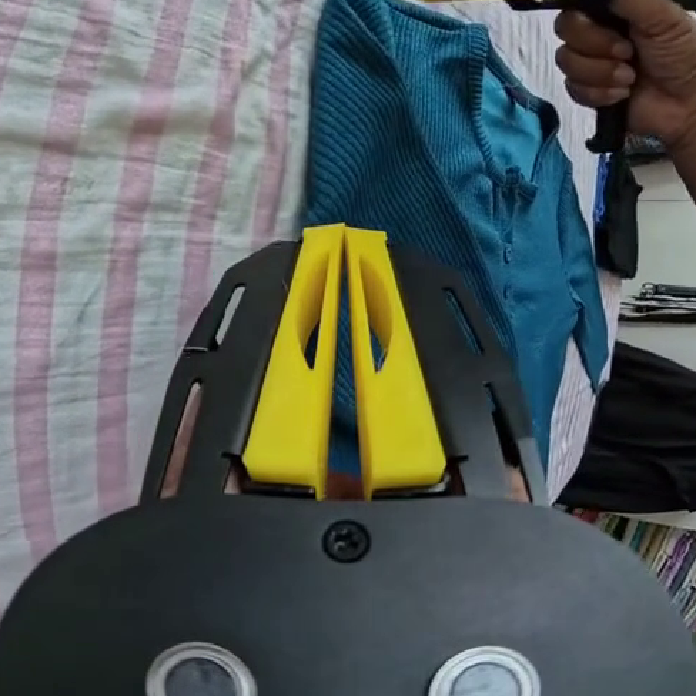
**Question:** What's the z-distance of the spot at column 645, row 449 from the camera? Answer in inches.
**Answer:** 56.5 inches

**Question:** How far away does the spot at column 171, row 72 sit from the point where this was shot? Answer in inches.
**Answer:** 5.5 inches

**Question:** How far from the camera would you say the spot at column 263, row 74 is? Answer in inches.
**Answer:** 6.9 inches

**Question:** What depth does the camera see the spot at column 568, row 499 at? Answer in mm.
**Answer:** 1652 millimeters

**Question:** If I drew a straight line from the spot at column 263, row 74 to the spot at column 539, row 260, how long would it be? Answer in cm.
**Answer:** 42.7 centimeters

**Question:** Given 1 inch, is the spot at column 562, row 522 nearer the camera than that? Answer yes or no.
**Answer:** No

